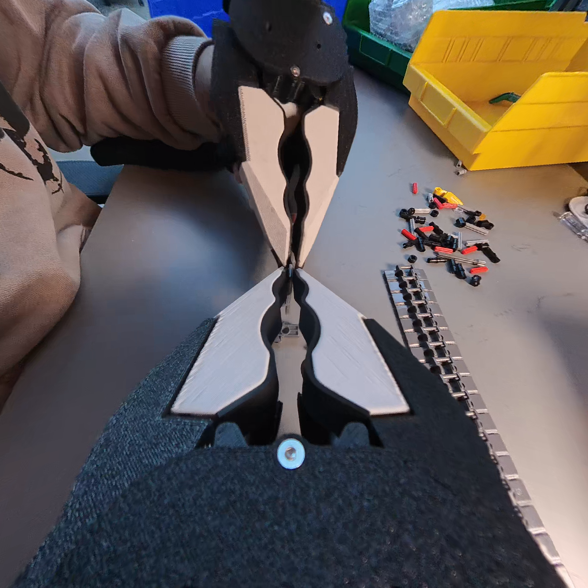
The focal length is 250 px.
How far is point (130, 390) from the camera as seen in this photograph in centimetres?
16.4

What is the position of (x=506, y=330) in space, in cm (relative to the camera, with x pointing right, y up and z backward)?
(17.3, -3.0, -20.1)

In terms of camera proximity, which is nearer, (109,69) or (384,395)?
(384,395)

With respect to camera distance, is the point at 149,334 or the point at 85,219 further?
the point at 85,219

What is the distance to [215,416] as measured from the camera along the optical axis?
63mm

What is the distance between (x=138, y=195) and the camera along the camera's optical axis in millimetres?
263

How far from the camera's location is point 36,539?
4.92 inches

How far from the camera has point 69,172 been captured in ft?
1.13

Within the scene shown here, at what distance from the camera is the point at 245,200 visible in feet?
0.88

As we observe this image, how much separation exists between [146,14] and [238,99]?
13.878 feet

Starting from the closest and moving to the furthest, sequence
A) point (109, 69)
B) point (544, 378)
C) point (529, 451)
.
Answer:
point (529, 451)
point (544, 378)
point (109, 69)

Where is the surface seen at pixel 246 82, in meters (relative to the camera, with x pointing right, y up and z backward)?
(-0.026, 0.118, -0.137)

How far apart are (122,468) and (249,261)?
0.19 m

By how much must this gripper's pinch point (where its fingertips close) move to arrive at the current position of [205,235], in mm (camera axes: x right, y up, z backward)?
(-86, 42, -86)

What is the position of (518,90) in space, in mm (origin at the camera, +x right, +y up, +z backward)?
(385, 350, -423)

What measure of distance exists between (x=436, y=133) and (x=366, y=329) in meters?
0.40

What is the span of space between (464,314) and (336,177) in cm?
15.6

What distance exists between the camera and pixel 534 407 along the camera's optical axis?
17.1 cm

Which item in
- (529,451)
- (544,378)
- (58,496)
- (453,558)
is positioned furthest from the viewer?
(544,378)

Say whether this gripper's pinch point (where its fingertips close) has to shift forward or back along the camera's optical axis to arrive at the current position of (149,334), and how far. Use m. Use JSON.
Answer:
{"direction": "forward", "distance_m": 0.032}

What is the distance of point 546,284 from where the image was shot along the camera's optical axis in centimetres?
22.8

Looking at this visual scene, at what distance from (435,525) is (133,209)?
309mm

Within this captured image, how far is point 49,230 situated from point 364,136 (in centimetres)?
37.4

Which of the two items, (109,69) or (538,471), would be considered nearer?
(538,471)

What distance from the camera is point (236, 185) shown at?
28.2 centimetres

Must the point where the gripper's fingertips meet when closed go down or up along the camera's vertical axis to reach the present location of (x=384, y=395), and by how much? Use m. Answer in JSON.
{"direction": "down", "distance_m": 0.042}

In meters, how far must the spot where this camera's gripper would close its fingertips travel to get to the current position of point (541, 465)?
0.20
